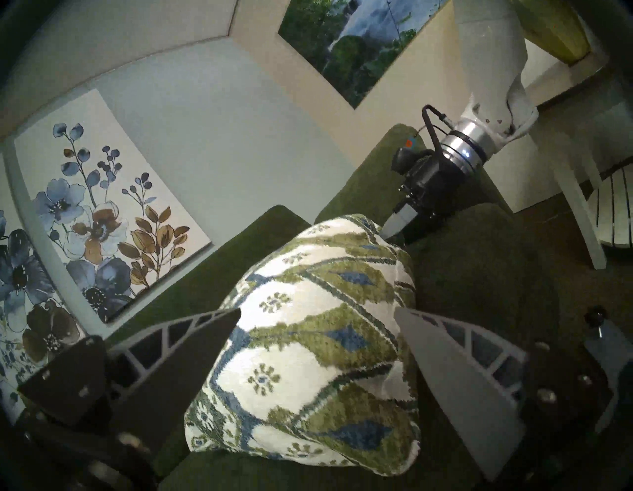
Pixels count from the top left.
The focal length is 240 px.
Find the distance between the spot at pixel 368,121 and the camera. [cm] ~155.7 centimetres
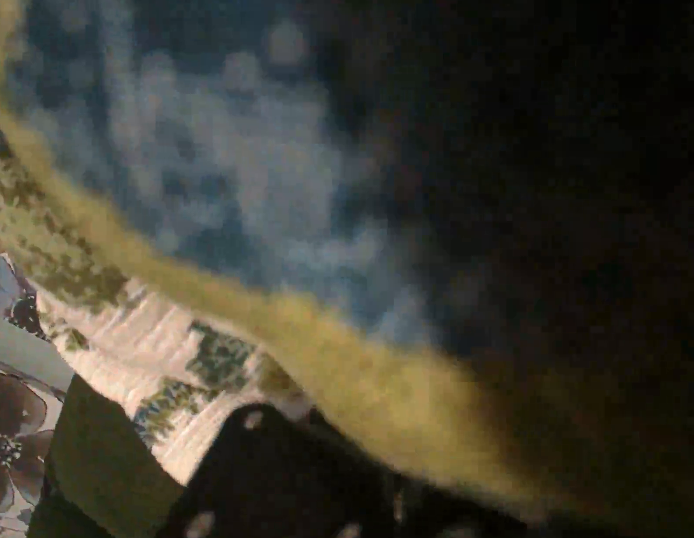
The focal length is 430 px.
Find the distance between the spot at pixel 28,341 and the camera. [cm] ~85.7 centimetres
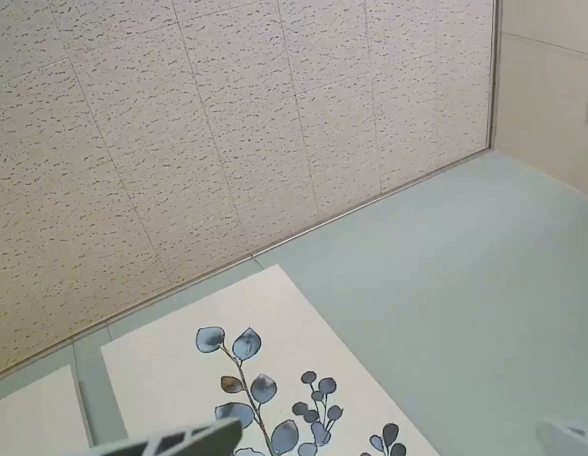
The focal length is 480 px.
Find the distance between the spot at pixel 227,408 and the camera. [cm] ~119.2 centimetres
